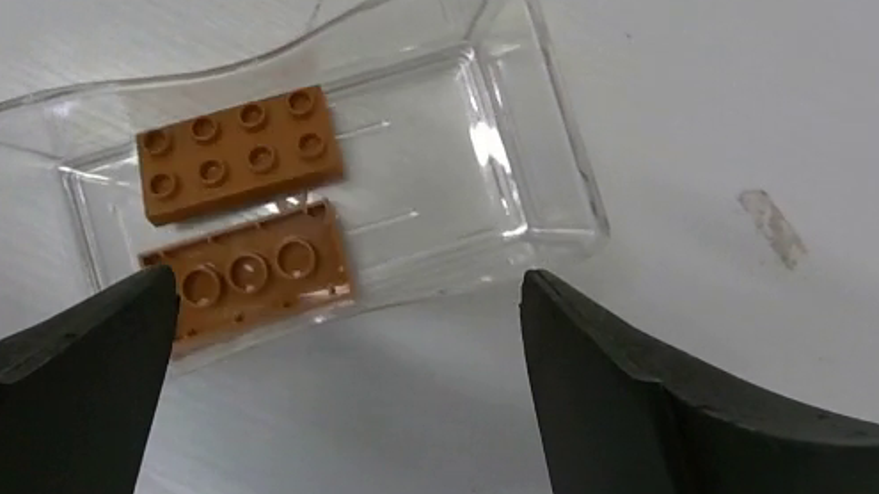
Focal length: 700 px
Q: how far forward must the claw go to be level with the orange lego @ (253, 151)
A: roughly 7.3 cm
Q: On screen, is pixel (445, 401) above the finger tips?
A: nope
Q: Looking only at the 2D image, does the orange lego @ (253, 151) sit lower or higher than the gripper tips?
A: higher
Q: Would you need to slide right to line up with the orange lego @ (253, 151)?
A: nope
